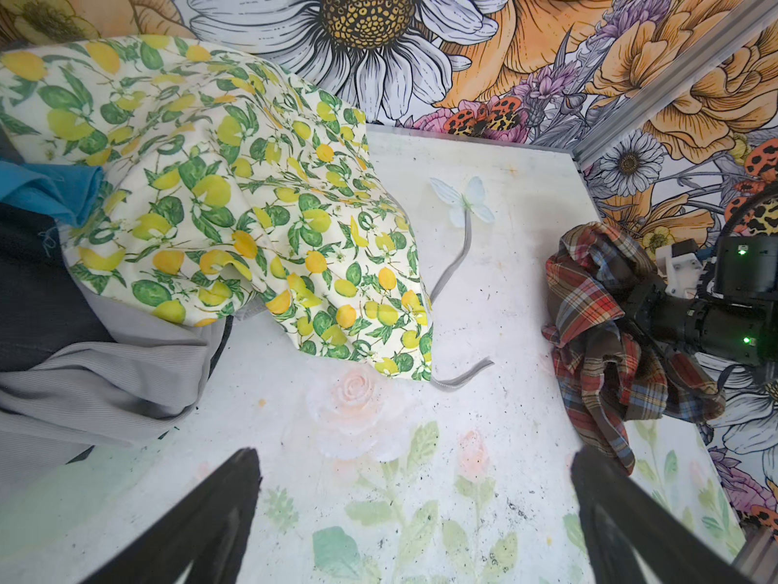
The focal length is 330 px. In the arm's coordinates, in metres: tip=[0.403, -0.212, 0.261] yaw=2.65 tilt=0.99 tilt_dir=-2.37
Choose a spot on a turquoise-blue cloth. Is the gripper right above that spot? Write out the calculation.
Turquoise-blue cloth: pixel (52, 189)
Spot straight below the gripper: (298, 461)
Error right in the picture ~ -0.182 m
Error up in the picture ~ 0.143 m
Picture right, in the arm's axes = (cos(yaw), sin(yaw)) = (cos(2.65), sin(2.65)) = (-0.882, 0.472)
Picture up, in the arm's axes = (-sin(yaw), cos(yaw)) = (-0.472, -0.882)
Move = error right * picture right + error up * picture up = -0.182 * (-0.882, 0.472) + 0.143 * (-0.472, -0.882) = (0.093, -0.212) m
Target = tip + move = (0.403, -0.212) + (0.093, -0.212) = (0.496, -0.424) m
Length of the move = sqrt(0.093**2 + (-0.212)**2) = 0.232 m
Lined up (within 0.02 m)? 0.232 >= 0.02, so no
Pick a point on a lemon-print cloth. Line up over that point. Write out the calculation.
Lemon-print cloth: pixel (243, 203)
Spot straight below the gripper: (298, 461)
Error right in the picture ~ -0.077 m
Error up in the picture ~ 0.157 m
Picture right, in the arm's axes = (cos(yaw), sin(yaw)) = (cos(2.65), sin(2.65)) = (-0.882, 0.472)
Picture up, in the arm's axes = (-sin(yaw), cos(yaw)) = (-0.472, -0.882)
Move = error right * picture right + error up * picture up = -0.077 * (-0.882, 0.472) + 0.157 * (-0.472, -0.882) = (-0.006, -0.175) m
Target = tip + move = (0.403, -0.212) + (-0.006, -0.175) = (0.397, -0.387) m
Length of the move = sqrt((-0.006)**2 + (-0.175)**2) = 0.175 m
Lined up before moving (within 0.02 m)? 0.175 >= 0.02, so no
